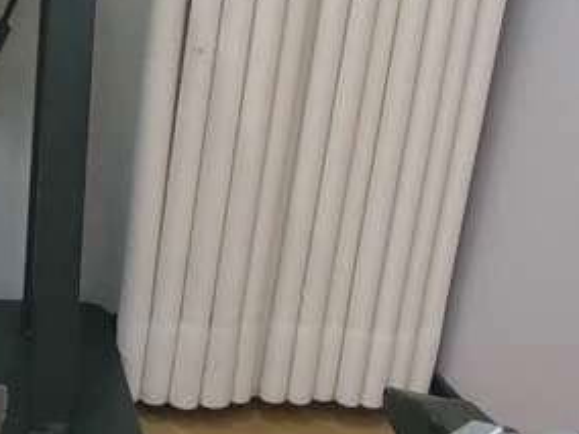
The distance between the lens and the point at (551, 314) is 84.1 cm.
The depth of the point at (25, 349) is 82.4 cm.
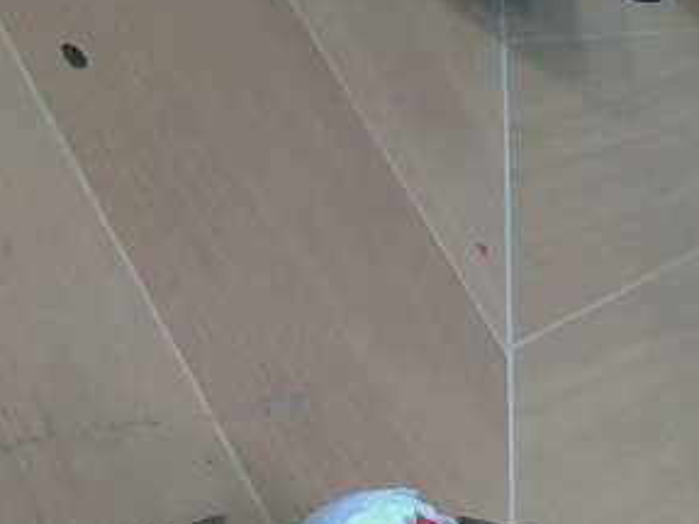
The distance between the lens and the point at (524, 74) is 49.4 cm.
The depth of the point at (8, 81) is 28.2 cm.
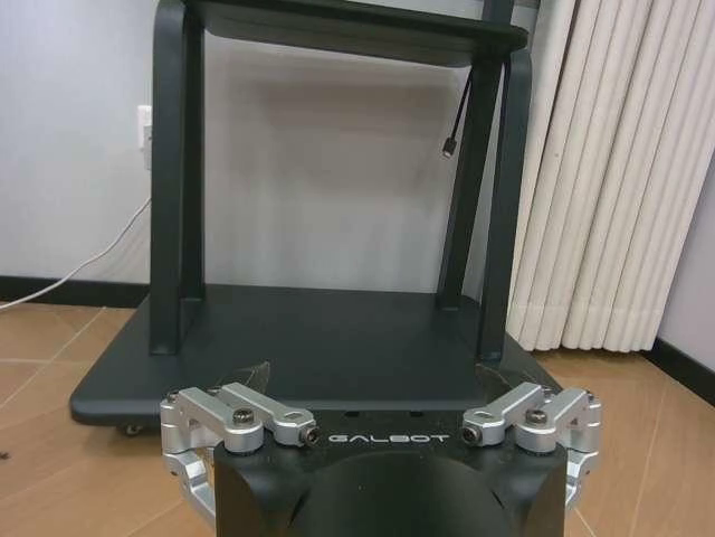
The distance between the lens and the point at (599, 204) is 85.2 cm.
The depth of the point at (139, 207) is 90.5 cm.
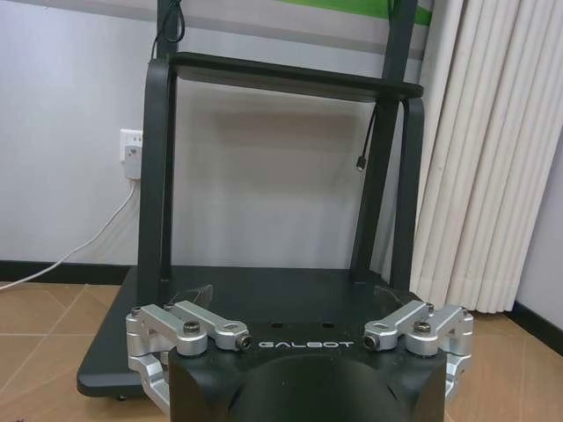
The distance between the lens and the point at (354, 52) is 88.5 cm.
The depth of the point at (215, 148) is 90.4 cm.
